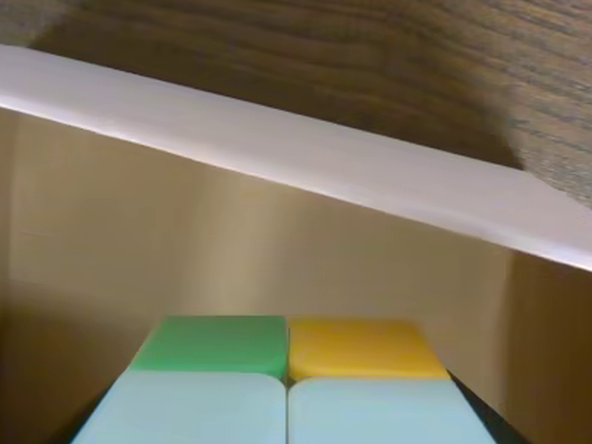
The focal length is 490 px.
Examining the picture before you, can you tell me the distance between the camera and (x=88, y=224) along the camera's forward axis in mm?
192

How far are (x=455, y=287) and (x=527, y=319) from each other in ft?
0.089

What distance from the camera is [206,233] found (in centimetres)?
18.5

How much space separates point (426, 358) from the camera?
86mm

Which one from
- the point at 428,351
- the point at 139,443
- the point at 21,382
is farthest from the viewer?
the point at 21,382

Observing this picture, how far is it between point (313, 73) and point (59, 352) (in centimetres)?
15.9

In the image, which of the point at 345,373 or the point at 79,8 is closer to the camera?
the point at 345,373

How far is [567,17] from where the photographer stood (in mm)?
147

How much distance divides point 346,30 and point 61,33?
0.105m

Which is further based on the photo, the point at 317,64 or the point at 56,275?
the point at 56,275

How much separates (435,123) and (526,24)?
39 millimetres

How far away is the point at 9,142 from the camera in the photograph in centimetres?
18.1

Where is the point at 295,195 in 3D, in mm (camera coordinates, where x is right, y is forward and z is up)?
(0, 175, 9)

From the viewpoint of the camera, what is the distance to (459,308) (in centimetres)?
17.6

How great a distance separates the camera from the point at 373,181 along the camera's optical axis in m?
0.078

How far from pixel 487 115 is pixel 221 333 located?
11.5cm

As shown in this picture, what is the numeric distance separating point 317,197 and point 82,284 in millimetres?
105

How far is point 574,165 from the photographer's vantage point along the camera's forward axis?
15.8cm

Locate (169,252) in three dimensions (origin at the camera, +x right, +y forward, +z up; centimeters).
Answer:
(-4.9, 18.9, -1.2)

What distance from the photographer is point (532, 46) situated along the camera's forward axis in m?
0.151

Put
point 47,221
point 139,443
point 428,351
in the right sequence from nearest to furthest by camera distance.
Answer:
point 139,443 → point 428,351 → point 47,221

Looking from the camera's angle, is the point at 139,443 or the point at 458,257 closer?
the point at 139,443

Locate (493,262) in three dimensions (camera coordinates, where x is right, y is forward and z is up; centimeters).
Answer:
(6.7, 16.9, -1.4)
